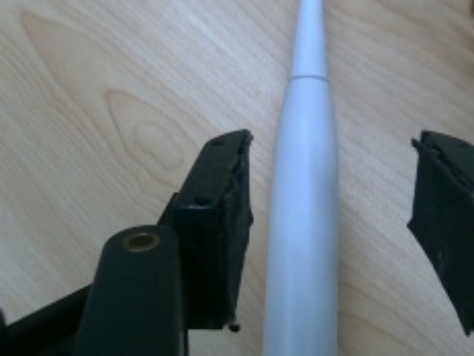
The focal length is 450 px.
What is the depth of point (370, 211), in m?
0.172
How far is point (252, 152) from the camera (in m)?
0.179
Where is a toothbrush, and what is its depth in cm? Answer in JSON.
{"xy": [301, 330], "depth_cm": 14.5}
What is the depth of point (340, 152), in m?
0.178
